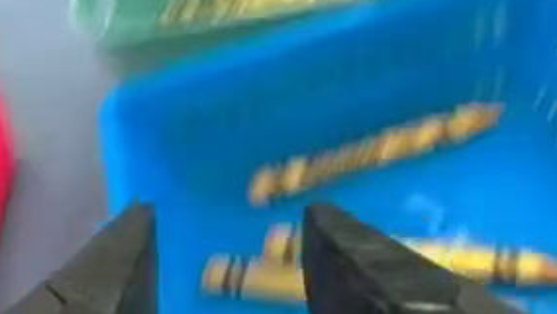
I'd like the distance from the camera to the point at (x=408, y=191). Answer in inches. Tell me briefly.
The depth is 8.9 in.

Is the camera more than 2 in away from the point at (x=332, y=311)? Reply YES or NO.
YES

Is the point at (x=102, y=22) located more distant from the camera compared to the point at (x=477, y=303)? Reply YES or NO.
YES

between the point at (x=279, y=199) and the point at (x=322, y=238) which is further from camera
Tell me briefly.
The point at (x=279, y=199), by depth.

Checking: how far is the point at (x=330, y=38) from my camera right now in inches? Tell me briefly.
That's 8.0 in.

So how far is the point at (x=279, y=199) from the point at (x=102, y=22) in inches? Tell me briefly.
I'd say 4.1 in.

